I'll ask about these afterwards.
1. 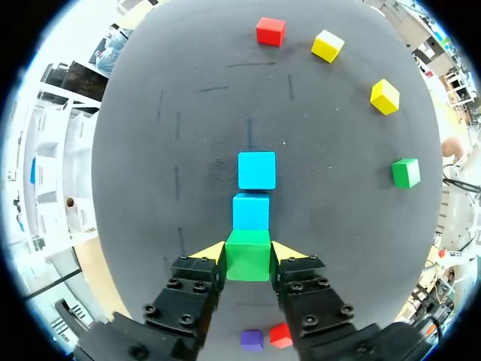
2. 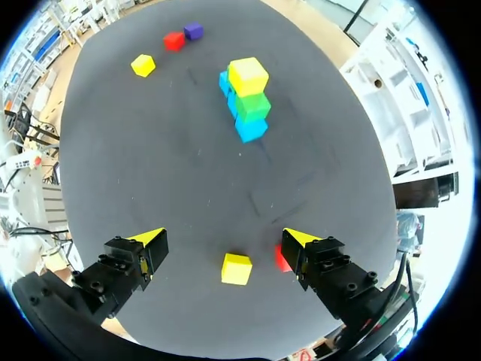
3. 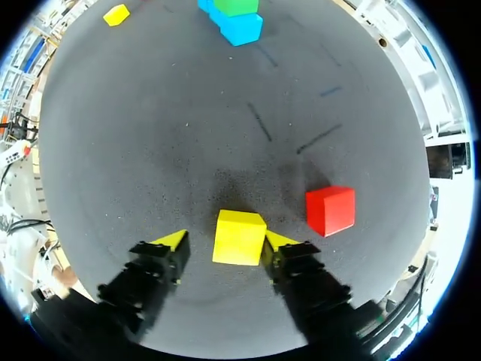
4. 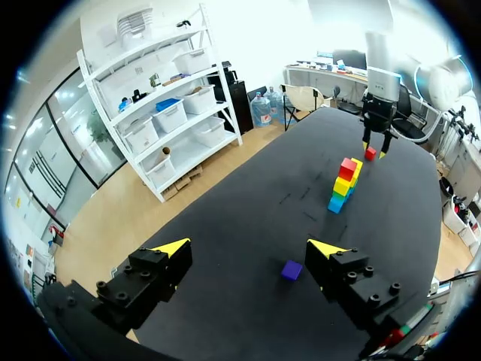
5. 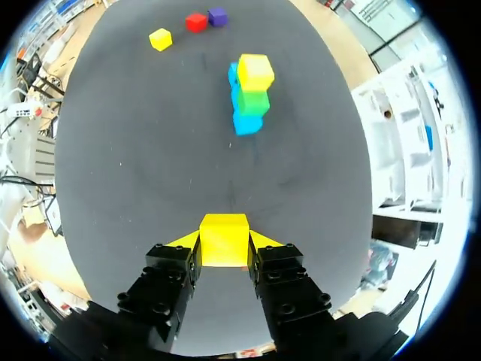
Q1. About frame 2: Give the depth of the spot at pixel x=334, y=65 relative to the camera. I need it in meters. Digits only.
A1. 0.256

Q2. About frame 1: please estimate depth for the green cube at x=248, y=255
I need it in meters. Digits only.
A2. 0.098

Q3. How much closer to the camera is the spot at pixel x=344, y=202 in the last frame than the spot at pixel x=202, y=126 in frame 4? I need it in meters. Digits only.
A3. 1.431

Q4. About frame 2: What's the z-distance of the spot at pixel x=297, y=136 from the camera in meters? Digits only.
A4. 0.220

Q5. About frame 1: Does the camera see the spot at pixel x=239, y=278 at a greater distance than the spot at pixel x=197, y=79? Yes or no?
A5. No

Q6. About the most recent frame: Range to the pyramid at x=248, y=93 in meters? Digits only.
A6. 0.161

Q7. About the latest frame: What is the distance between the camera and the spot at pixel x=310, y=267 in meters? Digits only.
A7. 0.232

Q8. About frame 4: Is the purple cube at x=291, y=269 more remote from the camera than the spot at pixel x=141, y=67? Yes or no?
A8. No

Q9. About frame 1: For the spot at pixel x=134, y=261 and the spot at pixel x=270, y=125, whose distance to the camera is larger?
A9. spot at pixel x=134, y=261

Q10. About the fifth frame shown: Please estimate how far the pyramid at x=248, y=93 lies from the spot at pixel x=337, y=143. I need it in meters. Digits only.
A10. 0.206

